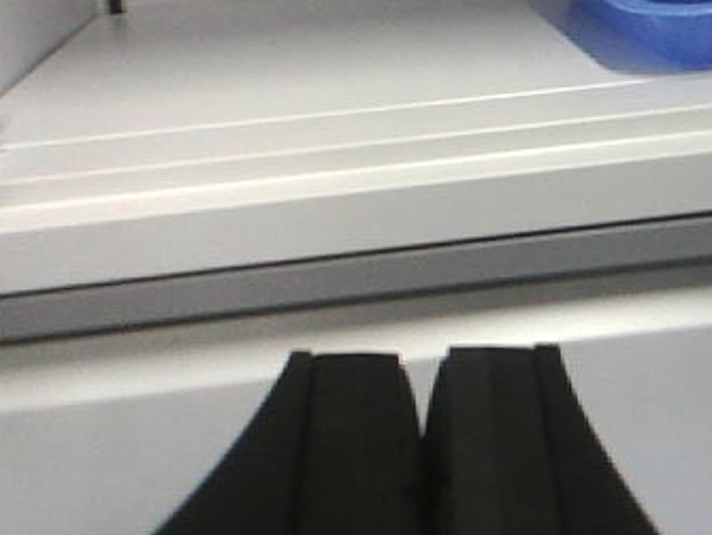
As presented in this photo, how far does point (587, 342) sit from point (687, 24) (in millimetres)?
149

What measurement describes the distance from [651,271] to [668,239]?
1.8 centimetres

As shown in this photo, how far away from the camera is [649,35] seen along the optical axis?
462 millimetres

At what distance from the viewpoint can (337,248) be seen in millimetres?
392

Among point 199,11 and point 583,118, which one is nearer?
point 583,118

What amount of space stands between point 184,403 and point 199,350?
0.020 metres

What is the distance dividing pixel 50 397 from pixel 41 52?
11.59 inches

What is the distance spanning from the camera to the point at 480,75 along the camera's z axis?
0.500 meters

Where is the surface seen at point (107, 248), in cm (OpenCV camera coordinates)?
(-9.0, -0.7, 39.0)

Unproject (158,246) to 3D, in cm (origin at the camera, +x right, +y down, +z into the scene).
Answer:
(-7.1, -0.8, 39.1)

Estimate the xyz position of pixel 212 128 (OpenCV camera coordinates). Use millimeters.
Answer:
(-62, -60, 459)

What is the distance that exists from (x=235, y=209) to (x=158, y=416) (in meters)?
0.086

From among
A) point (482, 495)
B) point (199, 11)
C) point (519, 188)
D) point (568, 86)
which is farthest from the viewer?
point (199, 11)

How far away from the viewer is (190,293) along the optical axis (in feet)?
1.305

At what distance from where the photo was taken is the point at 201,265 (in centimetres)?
39.3

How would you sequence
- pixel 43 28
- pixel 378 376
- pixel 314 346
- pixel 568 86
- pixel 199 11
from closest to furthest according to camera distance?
pixel 378 376 → pixel 314 346 → pixel 568 86 → pixel 43 28 → pixel 199 11

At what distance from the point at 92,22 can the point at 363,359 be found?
689 millimetres

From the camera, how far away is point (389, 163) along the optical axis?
0.405 m

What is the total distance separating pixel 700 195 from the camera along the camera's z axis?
390mm

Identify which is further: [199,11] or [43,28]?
[199,11]

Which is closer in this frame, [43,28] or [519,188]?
[519,188]

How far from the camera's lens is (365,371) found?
0.369 feet

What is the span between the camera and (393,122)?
1.446 feet
